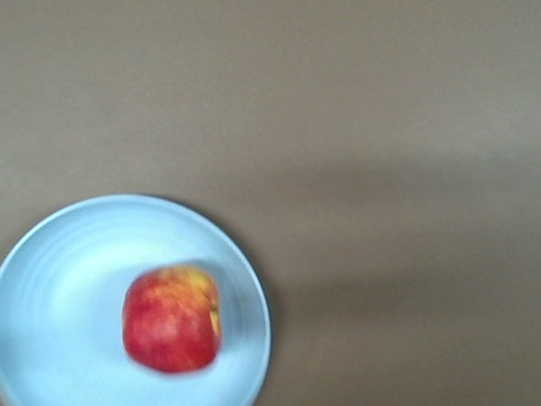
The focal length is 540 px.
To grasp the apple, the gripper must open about 6 centimetres.
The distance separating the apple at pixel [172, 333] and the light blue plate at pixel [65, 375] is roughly 12 centimetres.
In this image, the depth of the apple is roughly 33 centimetres.
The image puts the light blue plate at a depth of 40 centimetres.
